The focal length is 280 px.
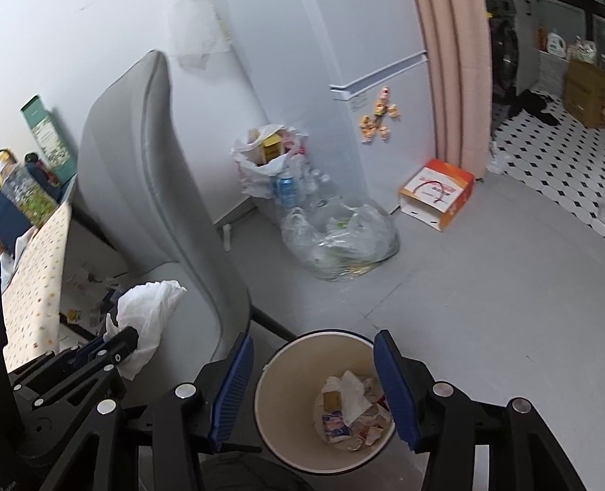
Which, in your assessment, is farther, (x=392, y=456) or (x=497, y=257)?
(x=497, y=257)

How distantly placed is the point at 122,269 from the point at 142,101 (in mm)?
1049

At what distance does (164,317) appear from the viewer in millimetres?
197

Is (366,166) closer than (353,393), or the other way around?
(353,393)

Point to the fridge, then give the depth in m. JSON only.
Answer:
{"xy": [358, 41], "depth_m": 0.612}

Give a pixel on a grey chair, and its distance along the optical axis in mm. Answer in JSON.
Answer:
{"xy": [152, 179], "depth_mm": 312}

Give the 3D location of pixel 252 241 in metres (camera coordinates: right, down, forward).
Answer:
(-0.228, -0.020, 1.266)

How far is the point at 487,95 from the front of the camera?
735mm

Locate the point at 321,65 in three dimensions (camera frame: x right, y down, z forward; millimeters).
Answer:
(47, -497, 658)

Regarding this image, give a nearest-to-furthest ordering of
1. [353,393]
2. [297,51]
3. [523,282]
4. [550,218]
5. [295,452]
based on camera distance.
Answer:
[295,452], [353,393], [297,51], [523,282], [550,218]

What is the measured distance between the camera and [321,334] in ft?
1.483

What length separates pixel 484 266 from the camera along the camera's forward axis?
0.836 metres

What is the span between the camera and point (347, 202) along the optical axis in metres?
0.857

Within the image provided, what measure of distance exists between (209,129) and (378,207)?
76.6 cm

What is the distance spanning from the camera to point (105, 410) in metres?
0.060

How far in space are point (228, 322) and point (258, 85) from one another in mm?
924

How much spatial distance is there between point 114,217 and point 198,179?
608 mm

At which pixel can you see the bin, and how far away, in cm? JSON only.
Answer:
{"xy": [276, 408], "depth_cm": 45.2}

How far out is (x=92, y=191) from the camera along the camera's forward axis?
546 millimetres

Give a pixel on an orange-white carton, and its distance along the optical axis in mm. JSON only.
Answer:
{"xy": [436, 193], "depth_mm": 965}

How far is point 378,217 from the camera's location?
786 mm
